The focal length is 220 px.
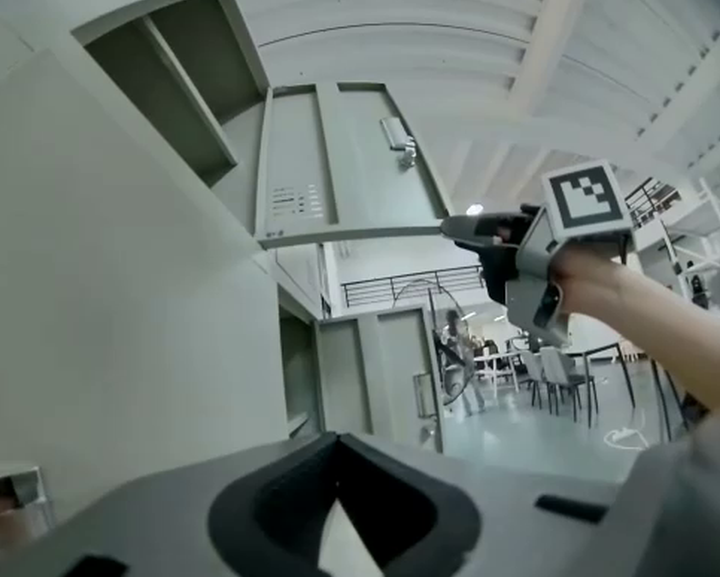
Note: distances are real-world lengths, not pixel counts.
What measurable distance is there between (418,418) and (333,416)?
185 millimetres

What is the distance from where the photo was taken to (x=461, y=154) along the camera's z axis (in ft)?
14.006

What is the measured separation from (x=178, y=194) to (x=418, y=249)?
6.404 m

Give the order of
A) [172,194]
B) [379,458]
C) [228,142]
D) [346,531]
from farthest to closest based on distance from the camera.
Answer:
[228,142], [346,531], [172,194], [379,458]

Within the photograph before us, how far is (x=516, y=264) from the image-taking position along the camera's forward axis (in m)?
0.185

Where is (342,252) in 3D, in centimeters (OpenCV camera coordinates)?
(-47.5, -97.4, 607.2)

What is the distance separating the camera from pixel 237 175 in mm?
313

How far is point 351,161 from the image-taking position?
32.5cm

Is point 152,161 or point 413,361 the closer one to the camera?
point 152,161

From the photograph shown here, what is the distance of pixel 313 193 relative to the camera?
29.6 centimetres

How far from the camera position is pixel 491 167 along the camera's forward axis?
4.497 meters

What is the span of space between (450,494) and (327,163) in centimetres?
37.9

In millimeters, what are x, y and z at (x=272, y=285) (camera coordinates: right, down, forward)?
(-103, -5, 252)

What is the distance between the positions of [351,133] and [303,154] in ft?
0.308

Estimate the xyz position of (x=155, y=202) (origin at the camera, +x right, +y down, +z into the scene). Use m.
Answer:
(-0.096, -0.046, 0.082)

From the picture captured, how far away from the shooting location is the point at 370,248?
625.5 centimetres

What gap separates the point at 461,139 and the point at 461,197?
4.575 feet

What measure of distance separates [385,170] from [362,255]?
234.37 inches

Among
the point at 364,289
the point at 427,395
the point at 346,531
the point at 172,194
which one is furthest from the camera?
the point at 364,289

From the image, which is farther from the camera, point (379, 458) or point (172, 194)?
point (172, 194)

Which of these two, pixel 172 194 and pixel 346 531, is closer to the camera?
pixel 172 194

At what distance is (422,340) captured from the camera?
480 mm

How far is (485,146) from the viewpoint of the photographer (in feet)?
13.455
